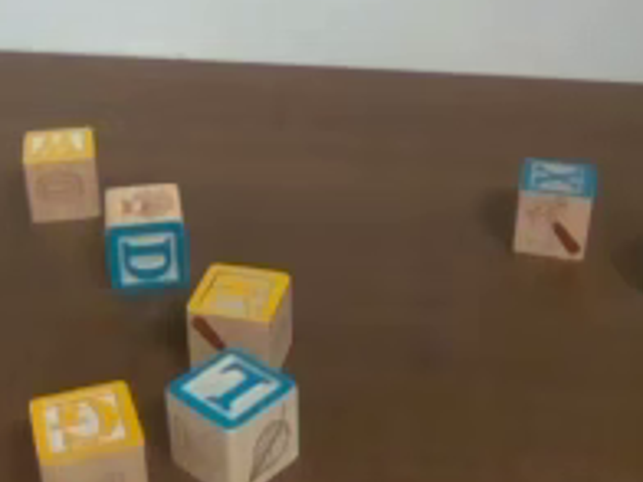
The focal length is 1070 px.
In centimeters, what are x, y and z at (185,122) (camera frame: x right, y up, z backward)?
(-7.2, 6.4, -57.1)

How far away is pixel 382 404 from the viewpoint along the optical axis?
0.381 metres

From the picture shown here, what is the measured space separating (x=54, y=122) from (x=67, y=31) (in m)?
0.098

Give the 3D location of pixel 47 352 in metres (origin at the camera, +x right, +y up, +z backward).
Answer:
(-0.103, -0.042, -0.405)

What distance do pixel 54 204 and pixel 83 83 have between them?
15.1 centimetres

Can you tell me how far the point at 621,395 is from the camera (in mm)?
386

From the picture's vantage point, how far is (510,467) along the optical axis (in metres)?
0.355

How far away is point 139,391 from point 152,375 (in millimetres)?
11

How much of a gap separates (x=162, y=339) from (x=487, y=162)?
0.207 metres

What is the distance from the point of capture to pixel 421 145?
551 millimetres

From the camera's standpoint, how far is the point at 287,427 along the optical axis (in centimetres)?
34.3

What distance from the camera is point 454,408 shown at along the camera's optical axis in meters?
0.380

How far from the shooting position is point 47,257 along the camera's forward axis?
460 millimetres

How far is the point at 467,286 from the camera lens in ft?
1.455

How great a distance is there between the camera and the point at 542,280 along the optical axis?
44.9cm

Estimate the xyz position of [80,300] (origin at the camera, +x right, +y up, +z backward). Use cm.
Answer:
(-9.7, -2.3, -43.2)

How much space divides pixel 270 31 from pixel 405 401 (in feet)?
1.018
